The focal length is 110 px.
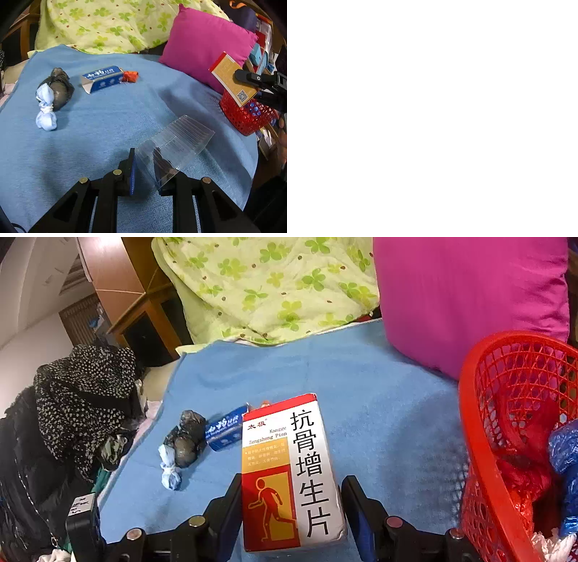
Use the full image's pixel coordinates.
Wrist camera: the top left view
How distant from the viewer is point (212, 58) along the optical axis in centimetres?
29.7

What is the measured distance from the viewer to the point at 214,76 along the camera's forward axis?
0.136 meters

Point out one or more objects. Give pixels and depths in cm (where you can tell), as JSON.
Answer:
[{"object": "clear plastic tray", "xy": [175, 141]}, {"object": "blue blanket", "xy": [107, 116], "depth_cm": 17.8}]

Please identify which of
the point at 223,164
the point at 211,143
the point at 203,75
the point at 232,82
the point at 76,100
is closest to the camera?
the point at 232,82

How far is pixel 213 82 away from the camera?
360 mm

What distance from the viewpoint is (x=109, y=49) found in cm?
58.6

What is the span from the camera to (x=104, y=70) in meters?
0.218

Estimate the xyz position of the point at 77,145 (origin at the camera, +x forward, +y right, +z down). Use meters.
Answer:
(0.132, -0.091, 0.032)

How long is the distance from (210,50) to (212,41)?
4.3 cm

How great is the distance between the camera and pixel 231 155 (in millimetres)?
161

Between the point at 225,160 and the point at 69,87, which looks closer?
the point at 225,160

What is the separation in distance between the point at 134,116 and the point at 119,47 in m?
0.676

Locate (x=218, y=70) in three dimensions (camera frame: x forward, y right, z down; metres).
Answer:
(0.127, 0.116, -0.081)

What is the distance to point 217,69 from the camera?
12.7 centimetres

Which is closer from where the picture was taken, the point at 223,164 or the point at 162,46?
the point at 223,164

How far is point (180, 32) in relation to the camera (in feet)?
1.064

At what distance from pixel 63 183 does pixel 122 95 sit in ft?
0.630

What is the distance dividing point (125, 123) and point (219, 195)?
0.155 m
